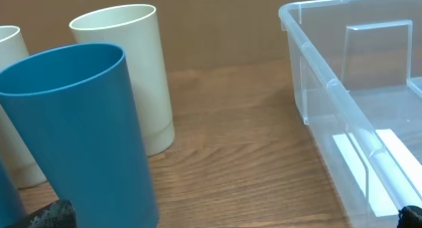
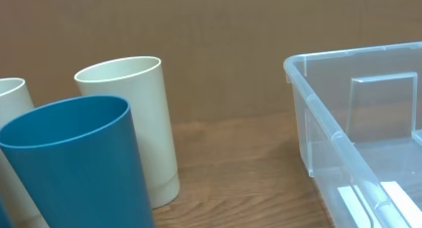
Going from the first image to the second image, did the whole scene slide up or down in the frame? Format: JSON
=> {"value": "down"}
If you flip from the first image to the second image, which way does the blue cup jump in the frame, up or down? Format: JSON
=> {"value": "down"}
